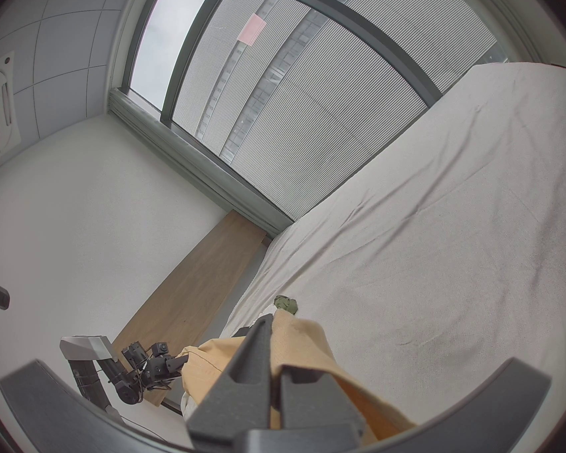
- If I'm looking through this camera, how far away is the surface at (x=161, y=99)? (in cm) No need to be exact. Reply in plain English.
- Along the camera's viewing axis, the surface at (x=161, y=99) is 124 centimeters out.
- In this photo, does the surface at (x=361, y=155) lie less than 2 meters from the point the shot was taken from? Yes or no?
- yes
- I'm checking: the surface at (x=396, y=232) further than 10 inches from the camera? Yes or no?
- yes
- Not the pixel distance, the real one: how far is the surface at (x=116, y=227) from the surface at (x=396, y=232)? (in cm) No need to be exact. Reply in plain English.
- Measured point to point, the surface at (x=116, y=227) and the surface at (x=396, y=232) are 155 centimeters apart.
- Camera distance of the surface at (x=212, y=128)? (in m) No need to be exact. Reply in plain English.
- The surface at (x=212, y=128) sits 1.31 meters from the camera.
